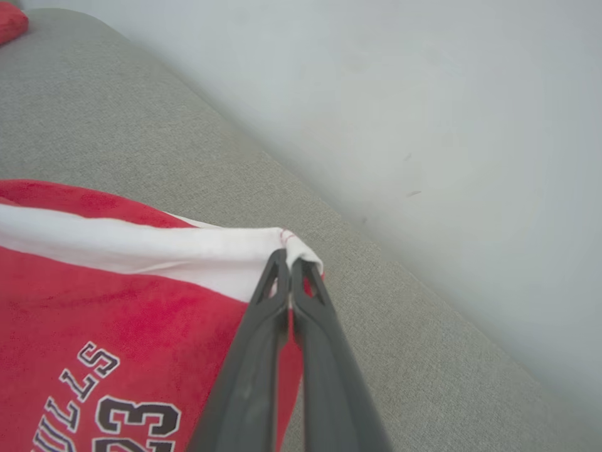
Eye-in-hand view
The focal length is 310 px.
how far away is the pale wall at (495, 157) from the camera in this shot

Approx. 29.2cm.

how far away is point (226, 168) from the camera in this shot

Approx. 31.0cm.

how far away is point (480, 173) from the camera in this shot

Approx. 30.7cm.

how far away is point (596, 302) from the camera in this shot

Approx. 28.5cm.

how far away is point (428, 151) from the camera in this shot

Approx. 32.1cm.

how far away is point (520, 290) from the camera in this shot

Approx. 33.4cm.

